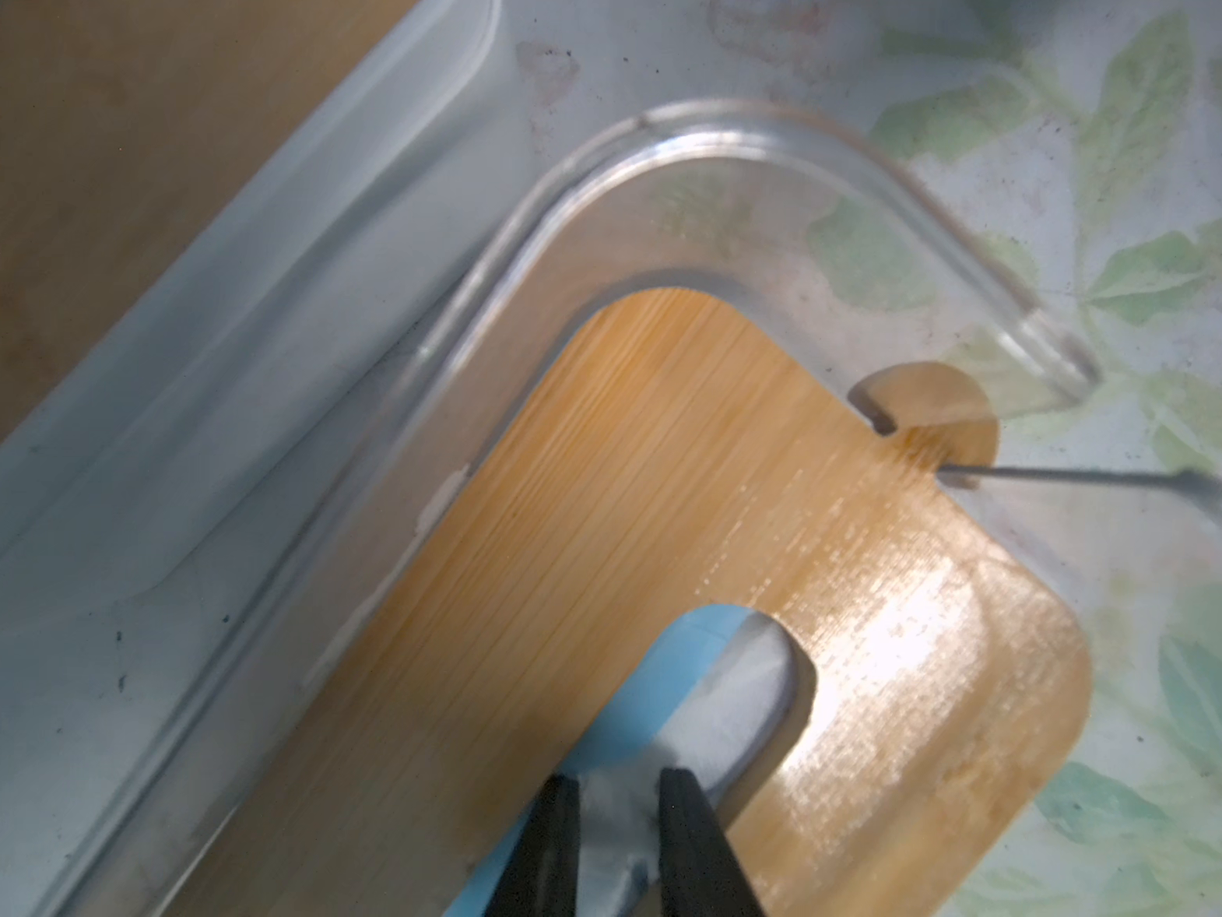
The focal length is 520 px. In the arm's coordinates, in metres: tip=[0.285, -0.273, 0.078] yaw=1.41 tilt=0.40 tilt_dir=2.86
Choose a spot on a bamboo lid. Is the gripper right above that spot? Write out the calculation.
Bamboo lid: at (697, 483)
Going straight down, the gripper lands at: (620, 780)
Gap right in the picture ≈ 0.013 m
Gap up in the picture ≈ 0.050 m
Picture right, in the arm's axes = (cos(yaw), sin(yaw)) = (cos(1.41), sin(1.41)) = (0.160, 0.987)
Picture up, in the arm's axes = (-sin(yaw), cos(yaw)) = (-0.987, 0.160)
Move = gap right * picture right + gap up * picture up = 0.013 * (0.160, 0.987) + 0.050 * (-0.987, 0.160) = (-0.047, 0.021) m
New position = tip + move = (0.285, -0.273) + (-0.047, 0.021) = (0.238, -0.252) m
Length of the move = sqrt((-0.047)^2 + 0.021^2) = 0.051 m
Lined up (within 0.02 m)? 0.051 >= 0.02, so no
